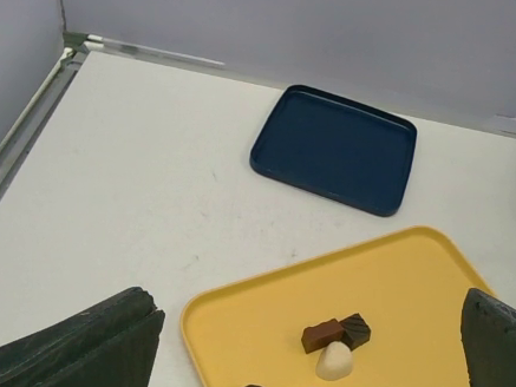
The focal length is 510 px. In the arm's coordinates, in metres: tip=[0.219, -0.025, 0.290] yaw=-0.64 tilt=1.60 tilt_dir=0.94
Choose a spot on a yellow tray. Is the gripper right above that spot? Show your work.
Yellow tray: pixel (399, 279)
Going straight down, the gripper lands: below the image
Offset right in the image ≈ 0.150 m
Offset up in the image ≈ 0.234 m
Image right, in the arm's axes = (cos(yaw), sin(yaw)) = (cos(-0.64), sin(-0.64)) = (0.802, -0.597)
Image up, in the arm's axes = (-sin(yaw), cos(yaw)) = (0.597, 0.802)
Move = offset right · image right + offset up · image up = 0.150 · (0.802, -0.597) + 0.234 · (0.597, 0.802) = (0.260, 0.098) m
Goal = tip + move = (0.219, -0.025) + (0.260, 0.098) = (0.479, 0.073) m
Length of the move = √(0.260² + 0.098²) = 0.278 m
Lined up (within 0.02 m)? 0.278 ≥ 0.02, so no
